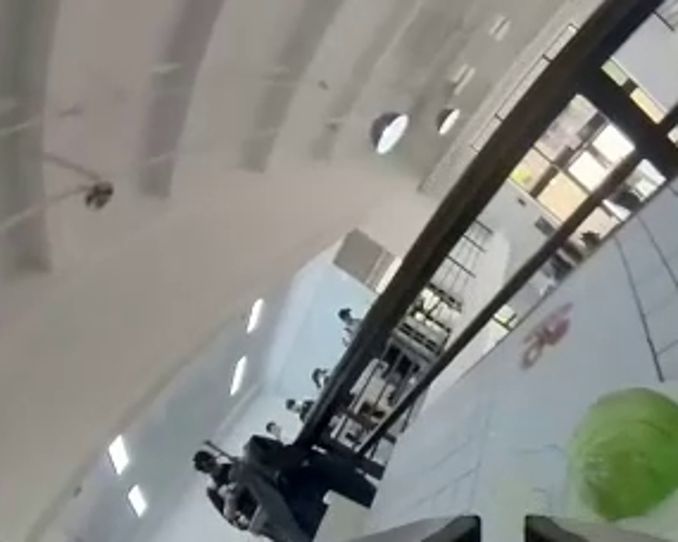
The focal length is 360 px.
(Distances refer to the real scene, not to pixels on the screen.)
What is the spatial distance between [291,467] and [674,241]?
48.64 inches

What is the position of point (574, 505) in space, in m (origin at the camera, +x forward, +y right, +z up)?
(0.221, 0.187, -0.205)

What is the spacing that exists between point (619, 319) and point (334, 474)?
109.0 cm

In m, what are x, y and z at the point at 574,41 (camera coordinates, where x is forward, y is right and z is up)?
(0.496, 0.356, 0.425)

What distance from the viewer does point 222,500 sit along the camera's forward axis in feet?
8.418

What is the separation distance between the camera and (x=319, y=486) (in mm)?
1106

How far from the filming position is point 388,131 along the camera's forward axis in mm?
3688

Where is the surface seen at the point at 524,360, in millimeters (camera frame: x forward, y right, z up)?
(503, 285, -139)

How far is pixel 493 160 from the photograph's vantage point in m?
0.645

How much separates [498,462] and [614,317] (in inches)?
9.71

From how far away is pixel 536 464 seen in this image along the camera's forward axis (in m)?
0.312

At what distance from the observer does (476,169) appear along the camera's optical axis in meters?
0.671

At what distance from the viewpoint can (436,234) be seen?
76.4cm

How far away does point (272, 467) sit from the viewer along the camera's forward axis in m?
1.180

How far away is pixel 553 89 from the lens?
0.542m
